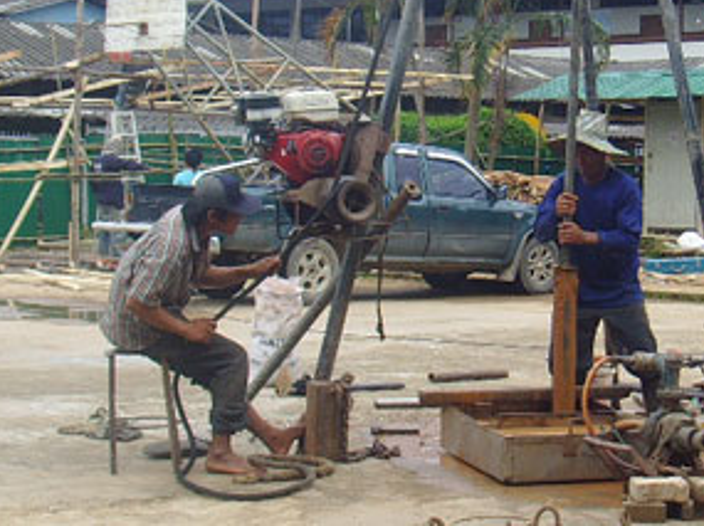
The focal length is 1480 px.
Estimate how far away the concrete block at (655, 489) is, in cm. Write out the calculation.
Endpoints: (627, 489), (690, 489)
Real size ≈ 26.0 cm
Size in the image = 690 - 627 = 63 px
Distance = focal length * real size / size in the image = 1480 * 26.0 / 63 = 610.8 cm
